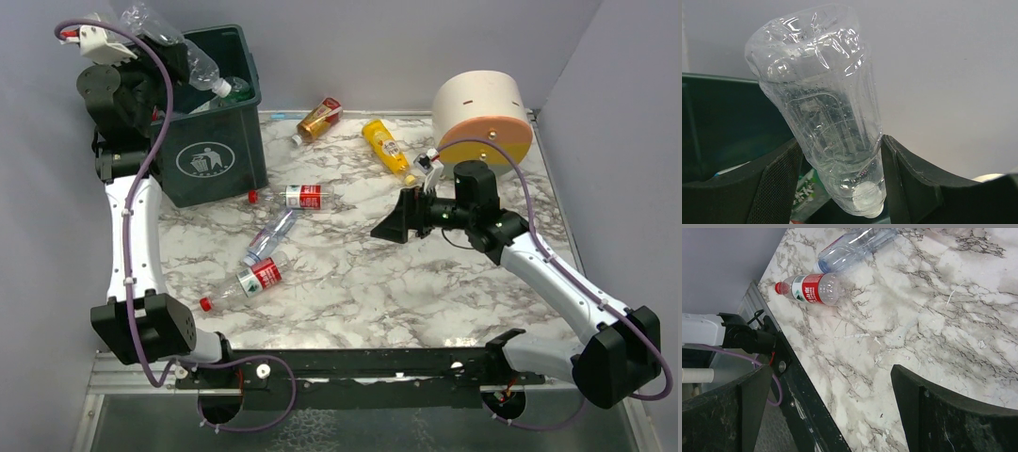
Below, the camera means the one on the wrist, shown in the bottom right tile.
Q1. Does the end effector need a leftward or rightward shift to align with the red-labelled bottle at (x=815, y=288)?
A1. left

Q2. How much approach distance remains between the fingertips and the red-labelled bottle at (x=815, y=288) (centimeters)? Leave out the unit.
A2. 25.8

